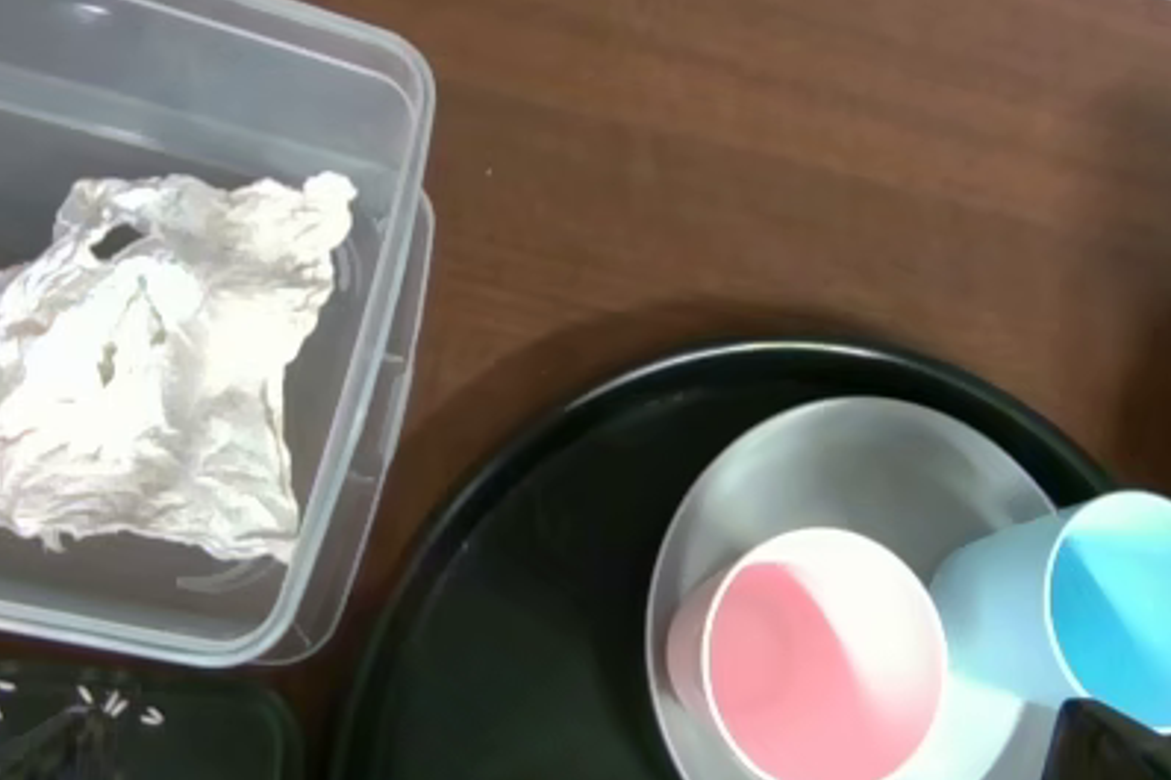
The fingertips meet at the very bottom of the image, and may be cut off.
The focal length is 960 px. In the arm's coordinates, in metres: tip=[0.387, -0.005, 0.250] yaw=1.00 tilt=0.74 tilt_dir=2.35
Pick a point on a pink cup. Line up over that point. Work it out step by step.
Pink cup: at (807, 649)
Spot straight below the gripper: (440, 695)
Offset right in the picture: about 0.108 m
Offset up in the picture: about 0.017 m
Picture right, in the arm's axes = (cos(yaw), sin(yaw)) = (cos(1.00), sin(1.00)) = (0.540, 0.841)
Picture up, in the arm's axes = (-sin(yaw), cos(yaw)) = (-0.841, 0.540)
Move = offset right * picture right + offset up * picture up = 0.108 * (0.540, 0.841) + 0.017 * (-0.841, 0.540) = (0.044, 0.100) m
Goal = tip + move = (0.387, -0.005) + (0.044, 0.100) = (0.431, 0.095) m
Distance to move = sqrt(0.044^2 + 0.100^2) = 0.109 m
Lined up before moving (within 0.02 m)? 0.109 >= 0.02, so no
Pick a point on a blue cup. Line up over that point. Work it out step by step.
Blue cup: at (1090, 598)
Spot straight below the gripper: (440, 695)
Offset right in the picture: about 0.228 m
Offset up in the picture: about 0.037 m
Picture right, in the arm's axes = (cos(yaw), sin(yaw)) = (cos(1.00), sin(1.00)) = (0.540, 0.841)
Picture up, in the arm's axes = (-sin(yaw), cos(yaw)) = (-0.841, 0.540)
Move = offset right * picture right + offset up * picture up = 0.228 * (0.540, 0.841) + 0.037 * (-0.841, 0.540) = (0.092, 0.212) m
Goal = tip + move = (0.387, -0.005) + (0.092, 0.212) = (0.479, 0.207) m
Distance to move = sqrt(0.092^2 + 0.212^2) = 0.231 m
Lined up before moving (within 0.02 m)? 0.231 >= 0.02, so no
